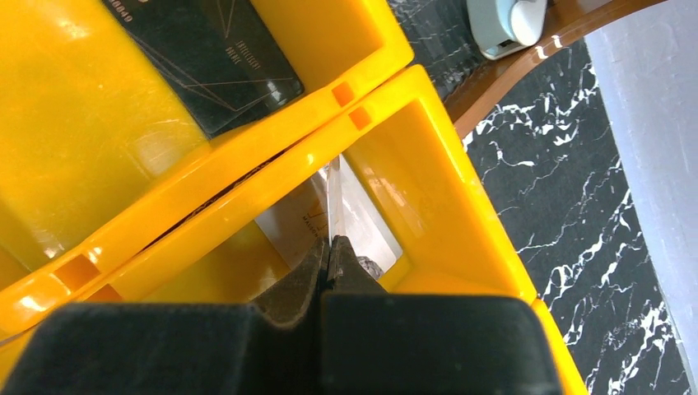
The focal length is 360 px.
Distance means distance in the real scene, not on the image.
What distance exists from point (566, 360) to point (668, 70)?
28.5 centimetres

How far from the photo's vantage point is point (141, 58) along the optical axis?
154mm

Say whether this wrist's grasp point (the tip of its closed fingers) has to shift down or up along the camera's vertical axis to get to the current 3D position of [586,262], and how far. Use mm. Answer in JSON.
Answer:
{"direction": "down", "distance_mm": 38}

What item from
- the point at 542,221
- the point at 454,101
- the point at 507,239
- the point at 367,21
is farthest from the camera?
the point at 542,221

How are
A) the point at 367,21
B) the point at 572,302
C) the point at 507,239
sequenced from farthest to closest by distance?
the point at 572,302, the point at 507,239, the point at 367,21

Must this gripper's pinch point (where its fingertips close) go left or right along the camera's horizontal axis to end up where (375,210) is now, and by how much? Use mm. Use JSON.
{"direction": "right", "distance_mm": 23}

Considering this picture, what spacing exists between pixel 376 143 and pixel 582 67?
25.3cm

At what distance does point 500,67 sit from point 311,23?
127 mm

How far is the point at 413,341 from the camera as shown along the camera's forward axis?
0.031 metres

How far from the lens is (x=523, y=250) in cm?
27.7

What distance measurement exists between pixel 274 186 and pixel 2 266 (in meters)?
0.111

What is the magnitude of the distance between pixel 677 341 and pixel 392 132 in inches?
18.26

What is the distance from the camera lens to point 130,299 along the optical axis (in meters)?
0.089

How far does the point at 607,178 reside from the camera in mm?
329

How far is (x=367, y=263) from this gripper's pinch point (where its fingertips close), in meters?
0.064

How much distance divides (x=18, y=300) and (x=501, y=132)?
10.76 inches

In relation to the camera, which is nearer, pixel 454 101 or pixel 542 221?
pixel 454 101

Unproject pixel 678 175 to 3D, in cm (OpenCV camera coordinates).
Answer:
(31.2, -2.4, 33.5)

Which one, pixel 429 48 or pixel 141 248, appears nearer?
pixel 141 248

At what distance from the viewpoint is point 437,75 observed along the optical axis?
0.761ft

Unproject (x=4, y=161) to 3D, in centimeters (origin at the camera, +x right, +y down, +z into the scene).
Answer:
(-13.2, -1.5, 13.5)

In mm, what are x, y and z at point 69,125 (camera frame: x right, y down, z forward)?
(-114, -31, 144)

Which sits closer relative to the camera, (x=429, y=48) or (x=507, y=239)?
(x=507, y=239)

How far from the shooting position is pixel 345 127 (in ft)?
0.386

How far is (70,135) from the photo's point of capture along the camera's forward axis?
0.473 feet

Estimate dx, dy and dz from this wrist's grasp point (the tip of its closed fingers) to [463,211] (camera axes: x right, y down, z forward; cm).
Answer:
(5.6, -1.3, 0.2)

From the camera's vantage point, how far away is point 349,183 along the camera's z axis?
0.202 metres
